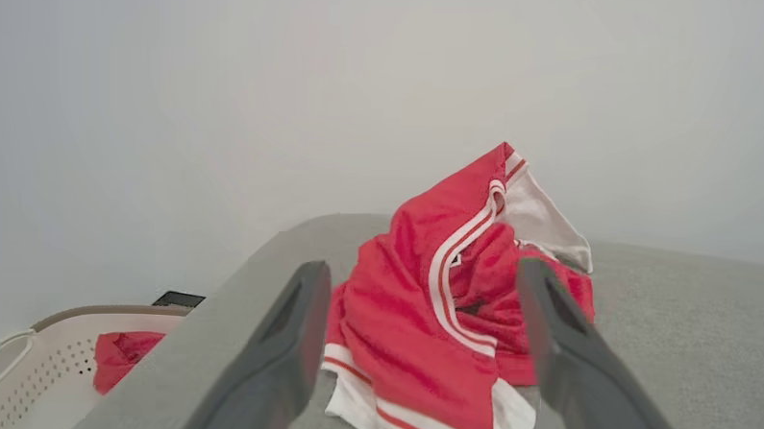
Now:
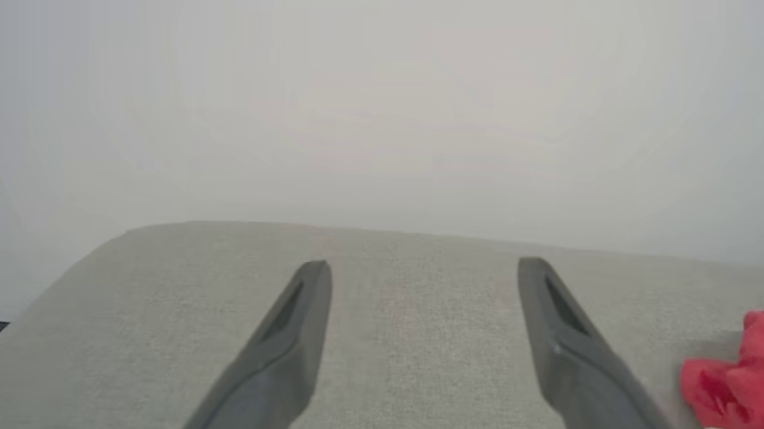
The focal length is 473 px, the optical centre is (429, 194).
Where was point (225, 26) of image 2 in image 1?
[389, 38]
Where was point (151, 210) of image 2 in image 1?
[318, 200]
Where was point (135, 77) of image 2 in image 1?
[313, 84]
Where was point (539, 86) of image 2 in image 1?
[692, 88]
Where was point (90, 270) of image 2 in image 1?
[282, 245]
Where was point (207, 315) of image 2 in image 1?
hidden
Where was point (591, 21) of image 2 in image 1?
[754, 19]
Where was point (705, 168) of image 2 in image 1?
out of view
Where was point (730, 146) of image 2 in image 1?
out of view
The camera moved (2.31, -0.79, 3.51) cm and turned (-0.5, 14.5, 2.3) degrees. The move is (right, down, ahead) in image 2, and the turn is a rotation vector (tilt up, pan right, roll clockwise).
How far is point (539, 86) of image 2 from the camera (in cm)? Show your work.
Match in image 1: (692, 88)
Lens distortion: small
With the camera's turn undone = (692, 88) rotated by (0.5, -14.5, -2.3) degrees = (548, 87)
Disparity in x = 548 - 539 = 9 px, too small to triangulate
Depth ≈ 58.6 cm
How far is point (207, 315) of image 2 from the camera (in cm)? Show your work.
Match in image 1: hidden, so can't triangulate
Depth ≈ 34.1 cm
